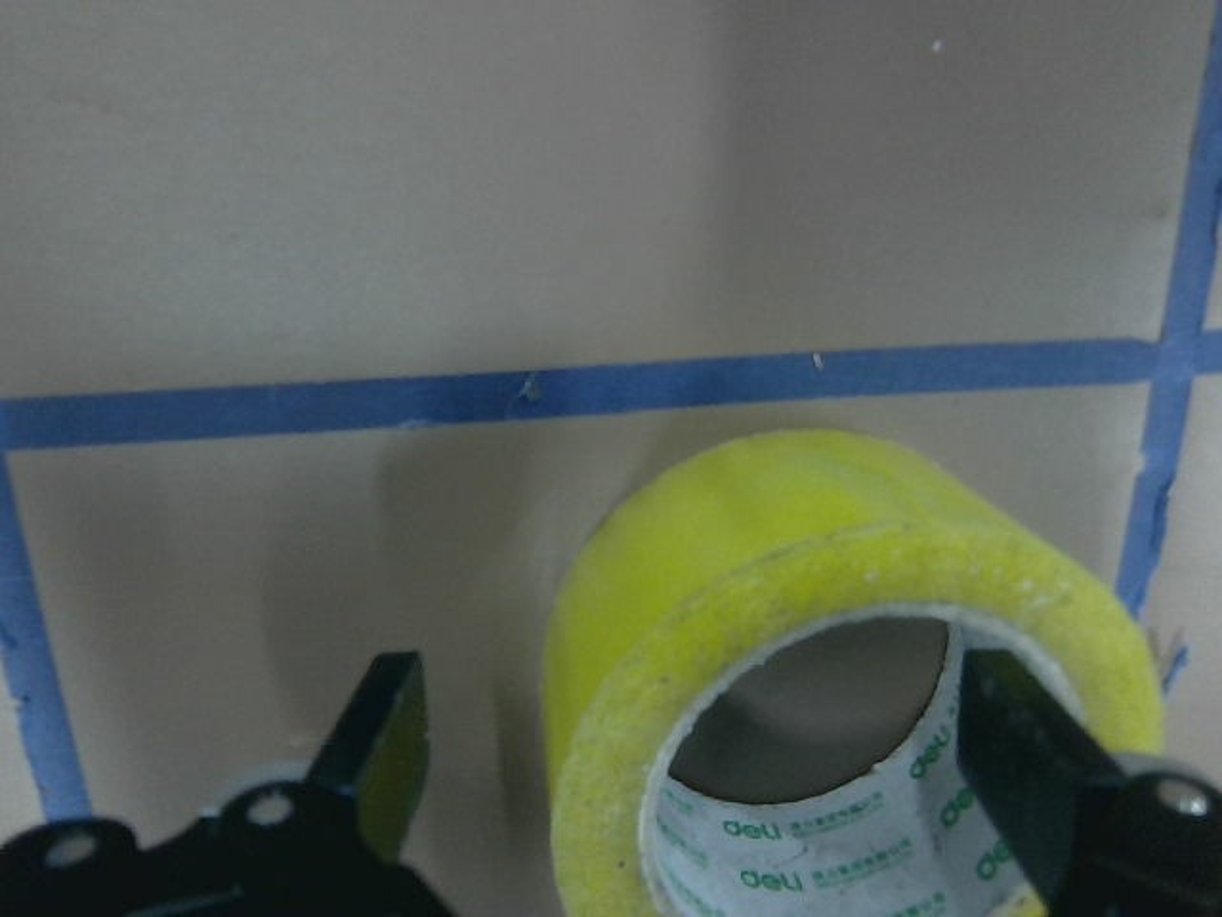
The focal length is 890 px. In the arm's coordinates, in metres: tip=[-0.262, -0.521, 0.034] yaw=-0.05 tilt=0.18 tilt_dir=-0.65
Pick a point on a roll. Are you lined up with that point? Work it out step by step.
Roll: at (774, 539)
Where the gripper would land: (690, 672)
Gap right in the image ≈ 0.013 m
Gap up in the image ≈ 0.028 m
Image right, in the arm's axes = (cos(yaw), sin(yaw)) = (cos(-0.05), sin(-0.05)) = (0.999, -0.050)
Image up, in the arm's axes = (-sin(yaw), cos(yaw)) = (0.050, 0.999)
Move = gap right × image right + gap up × image up = 0.013 × (0.999, -0.050) + 0.028 × (0.050, 0.999) = (0.014, 0.027) m
New position = tip + move = (-0.262, -0.521) + (0.014, 0.027) = (-0.248, -0.494) m
Length of the move = √(0.014² + 0.027²) = 0.030 m
Lined up (within 0.02 m)? 0.030 ≥ 0.02, so no
